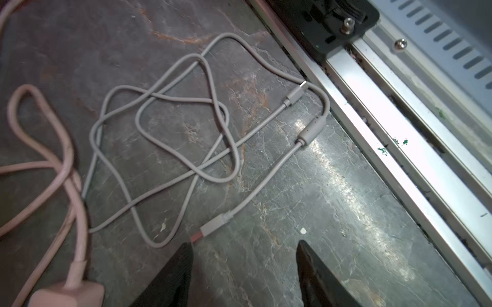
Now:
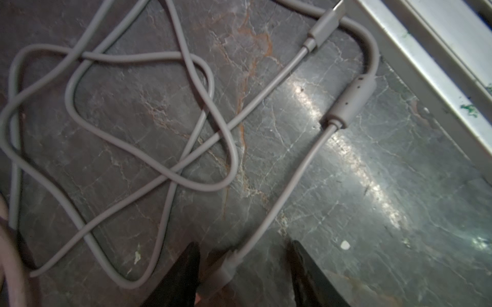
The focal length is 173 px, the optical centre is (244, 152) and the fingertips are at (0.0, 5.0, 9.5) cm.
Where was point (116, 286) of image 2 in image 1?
[145, 246]
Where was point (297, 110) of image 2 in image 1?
[278, 141]
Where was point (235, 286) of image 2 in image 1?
[227, 253]
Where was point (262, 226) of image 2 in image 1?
[244, 200]
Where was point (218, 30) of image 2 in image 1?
[235, 88]
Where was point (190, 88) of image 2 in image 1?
[214, 120]
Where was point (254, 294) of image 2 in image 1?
[240, 260]
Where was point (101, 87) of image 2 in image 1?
[158, 114]
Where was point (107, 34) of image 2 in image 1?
[167, 83]
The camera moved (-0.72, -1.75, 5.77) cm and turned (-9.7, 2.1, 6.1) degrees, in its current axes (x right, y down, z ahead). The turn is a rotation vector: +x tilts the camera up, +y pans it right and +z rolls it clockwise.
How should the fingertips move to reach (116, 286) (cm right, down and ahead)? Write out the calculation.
In image 1: (145, 246)
Lens distortion: small
Without the rotation = (145, 246) rotated by (9.7, -2.1, -6.1) degrees = (153, 222)
Parallax in y = 222 − 286 = -64 px
Pixels from centre = 222 − 152 = 70 px
Depth = (focal length × move down − pixels from centre × move ahead) / parallax = (173 × (-1.75) − 70 × 5.77) / (-64) = (-302.75 − 403.9) / (-64) = -706.65 / (-64) = 11.0 cm
Right of the camera ≈ -8.1 cm
Down from the camera ≈ 8.0 cm
Offset = (right, down, depth) − fingertips = (-8.1, 8.0, 11.0) − (0.0, 5.0, 9.5) = (-8.1, 3.0, 1.5) cm
Between the fingers? no
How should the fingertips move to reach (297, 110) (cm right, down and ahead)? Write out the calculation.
In image 1: (278, 141)
Lens distortion: small
Without the rotation = (278, 141) rotated by (9.7, -2.1, -6.1) degrees = (269, 108)
Parallax in x = 269 − 297 = -28 px
Pixels from centre = 269 − 244 = 25 px
Depth = (focal length × move right − pixels from centre × move ahead) / parallax = (173 × (-0.72) − 25 × 5.77) / (-28) = (-124.56 − 144.25) / (-28) = -268.81 / (-28) = 9.6 cm
Right of the camera = (x − centre x) × depth / focal length = (297 − 244) × 9.6 / 173 = 2.9 cm
Down from the camera = (y − centre y) × depth / focal length = (110 − 152) × 9.6 / 173 = -2.3 cm
Offset = (right, down, depth) − fingertips = (2.9, -2.3, 9.6) − (0.0, 5.0, 9.5) = (2.9, -7.3, 0.1) cm
Between the fingers? no
